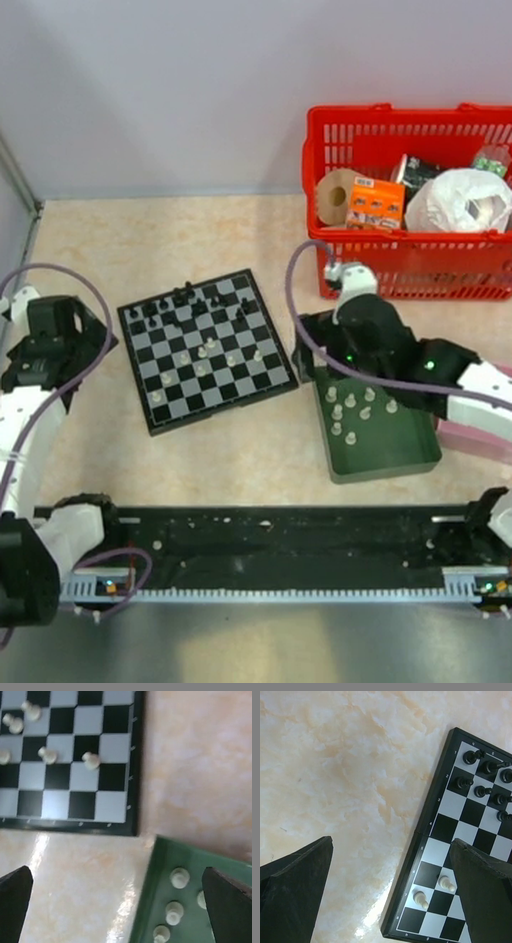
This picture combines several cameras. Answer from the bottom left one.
Does the board at <58, 802> lie beyond 17 cm of the camera?
Yes.
Give me the depth of pixel <196, 721>.
From where the picture was taken, pixel <196, 721> is about 31.9 cm away.
Along the viewing direction, how far away is the green tray at <143, 934>?
The camera is separated from the green tray at <143, 934> by 30.0 cm.
Estimate the distance from the camera to pixel <82, 809>.
The distance between the lens and pixel <82, 809> is 31.6 cm.
